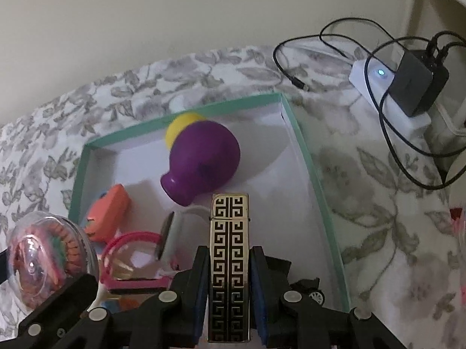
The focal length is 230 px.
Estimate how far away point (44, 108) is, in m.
0.37
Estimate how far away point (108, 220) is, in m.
0.17
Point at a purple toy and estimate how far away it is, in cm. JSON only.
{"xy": [204, 153], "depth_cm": 16.6}
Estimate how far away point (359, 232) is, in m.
0.17
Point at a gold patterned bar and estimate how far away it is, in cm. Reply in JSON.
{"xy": [229, 245], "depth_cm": 11.4}
